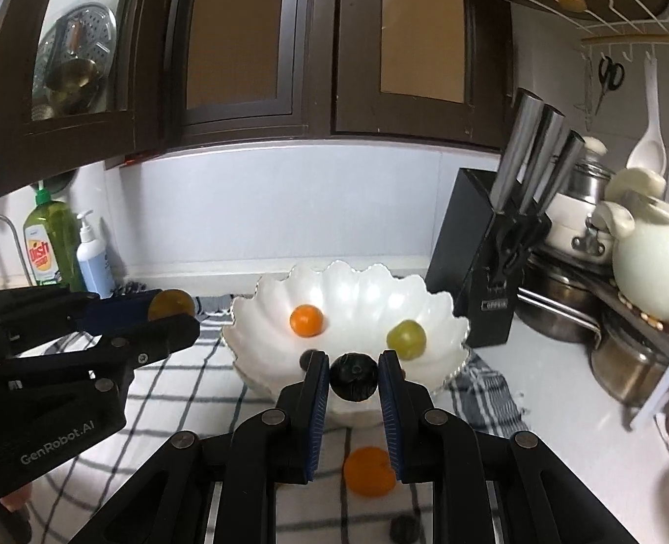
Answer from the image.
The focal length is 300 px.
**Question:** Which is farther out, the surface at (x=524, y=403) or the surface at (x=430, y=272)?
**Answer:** the surface at (x=430, y=272)

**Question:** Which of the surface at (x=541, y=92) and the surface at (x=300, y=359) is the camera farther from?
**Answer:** the surface at (x=541, y=92)

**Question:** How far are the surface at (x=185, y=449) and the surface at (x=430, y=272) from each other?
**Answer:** approx. 457 millimeters

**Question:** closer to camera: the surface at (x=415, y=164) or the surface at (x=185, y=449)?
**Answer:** the surface at (x=185, y=449)

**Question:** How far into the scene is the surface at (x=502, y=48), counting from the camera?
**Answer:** approx. 410 millimeters

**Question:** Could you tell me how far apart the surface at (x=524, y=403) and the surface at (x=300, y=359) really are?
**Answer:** approx. 274 millimeters

